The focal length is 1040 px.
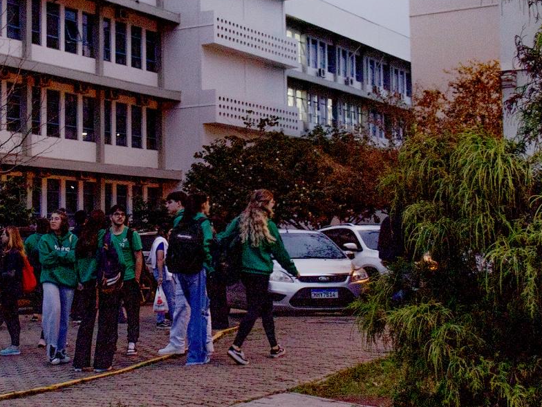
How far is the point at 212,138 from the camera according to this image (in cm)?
4427

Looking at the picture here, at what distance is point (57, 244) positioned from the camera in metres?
13.2

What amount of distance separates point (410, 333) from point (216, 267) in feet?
38.6

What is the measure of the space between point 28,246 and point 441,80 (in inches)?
847

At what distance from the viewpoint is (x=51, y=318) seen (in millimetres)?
13559

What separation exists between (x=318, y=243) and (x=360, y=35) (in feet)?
143

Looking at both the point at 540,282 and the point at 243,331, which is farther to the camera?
the point at 243,331

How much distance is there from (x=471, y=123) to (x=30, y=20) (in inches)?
1297

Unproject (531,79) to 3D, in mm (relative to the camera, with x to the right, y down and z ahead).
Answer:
(1205, -582, 4976)

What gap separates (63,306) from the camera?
13628 millimetres

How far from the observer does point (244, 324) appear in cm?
1267

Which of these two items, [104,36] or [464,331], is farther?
[104,36]

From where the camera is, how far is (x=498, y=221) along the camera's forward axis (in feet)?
14.7

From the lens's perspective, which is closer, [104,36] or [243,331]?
[243,331]

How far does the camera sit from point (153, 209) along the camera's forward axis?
36.7 meters

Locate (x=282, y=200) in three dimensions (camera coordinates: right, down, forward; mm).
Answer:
(412, -131, 40224)

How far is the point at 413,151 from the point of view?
471 cm

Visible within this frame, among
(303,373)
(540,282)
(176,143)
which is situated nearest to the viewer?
(540,282)

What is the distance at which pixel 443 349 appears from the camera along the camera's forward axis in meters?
4.53

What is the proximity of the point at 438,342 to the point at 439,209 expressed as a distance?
57cm

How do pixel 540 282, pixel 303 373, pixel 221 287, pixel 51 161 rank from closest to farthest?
pixel 540 282
pixel 303 373
pixel 221 287
pixel 51 161

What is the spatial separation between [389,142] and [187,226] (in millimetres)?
31990

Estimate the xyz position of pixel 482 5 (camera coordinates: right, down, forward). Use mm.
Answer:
(5464, -5150, 27538)
